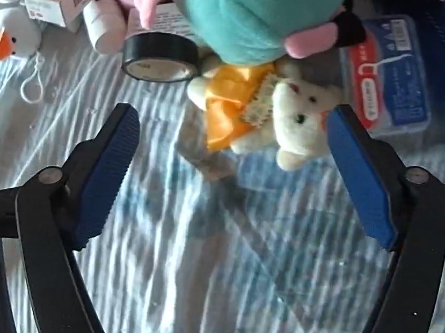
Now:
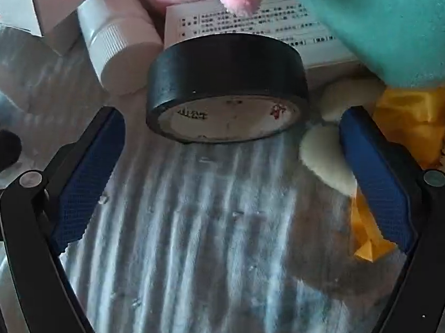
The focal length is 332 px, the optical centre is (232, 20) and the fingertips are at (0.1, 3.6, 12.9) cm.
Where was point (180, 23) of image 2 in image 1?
[136, 18]
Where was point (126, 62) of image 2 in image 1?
[108, 39]
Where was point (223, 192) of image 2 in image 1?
[151, 107]
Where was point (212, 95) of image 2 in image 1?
[151, 58]
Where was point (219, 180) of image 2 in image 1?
[150, 102]
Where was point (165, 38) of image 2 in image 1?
[128, 26]
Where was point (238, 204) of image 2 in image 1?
[158, 114]
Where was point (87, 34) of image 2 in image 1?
[88, 22]
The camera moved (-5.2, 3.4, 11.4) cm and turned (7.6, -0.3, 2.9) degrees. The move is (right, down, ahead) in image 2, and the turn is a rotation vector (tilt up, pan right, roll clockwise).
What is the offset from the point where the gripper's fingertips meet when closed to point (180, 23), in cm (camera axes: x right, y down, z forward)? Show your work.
Same point in image 1: (136, 18)
Lens distortion: small
Without the rotation = (136, 18) rotated by (-7.6, 0.3, -2.9) degrees = (138, 67)
Shift in y = 67 − 23 = 44 px
Pixels from centre = 67 − 20 = 47 px
Depth = (focal length × move down − pixels from centre × move ahead) / shift = (332 × 3.4 − 47 × 11.4) / 44 = (1128.8 − 535.8) / 44 = 593 / 44 = 13.5 cm
Right of the camera = (x − centre x) × depth / focal length = (180 − 232) × 13.5 / 332 = -2.1 cm
Down from the camera = (y − centre y) × depth / focal length = (23 − 20) × 13.5 / 332 = 0.1 cm
Offset = (right, down, depth) − fingertips = (-2.1, 0.1, 13.5) − (0.1, 3.6, 12.9) = (-2.2, -3.5, 0.6) cm
Would the fingertips close on that exact spot? no
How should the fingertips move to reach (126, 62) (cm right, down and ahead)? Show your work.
Same point in image 1: (108, 39)
Lens distortion: small
Without the rotation = (108, 39) rotated by (-7.6, 0.3, -2.9) degrees = (110, 90)
Shift in y = 90 − 62 = 28 px
Pixels from centre = 90 − 20 = 70 px
Depth = (focal length × move down − pixels from centre × move ahead) / shift = (332 × 3.4 − 70 × 11.4) / 28 = (1128.8 − 798) / 28 = 330.8 / 28 = 11.8 cm
Right of the camera ≈ -4.0 cm
Down from the camera ≈ 1.6 cm
Offset = (right, down, depth) − fingertips = (-4.0, 1.6, 11.8) − (0.1, 3.6, 12.9) = (-4.1, -2.0, -1.1) cm
Would the fingertips close on that exact spot? no
